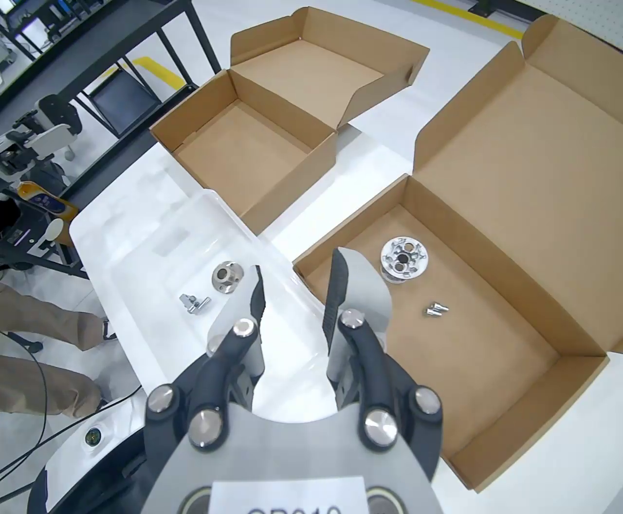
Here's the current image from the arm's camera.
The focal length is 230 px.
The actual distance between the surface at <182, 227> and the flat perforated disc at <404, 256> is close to 33cm.
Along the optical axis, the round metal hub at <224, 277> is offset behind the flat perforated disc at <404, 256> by 10cm.
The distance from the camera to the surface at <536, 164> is 26cm.
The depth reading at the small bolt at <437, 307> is 32cm.
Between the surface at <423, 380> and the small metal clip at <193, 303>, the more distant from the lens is the small metal clip at <193, 303>.
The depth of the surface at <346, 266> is 11cm.
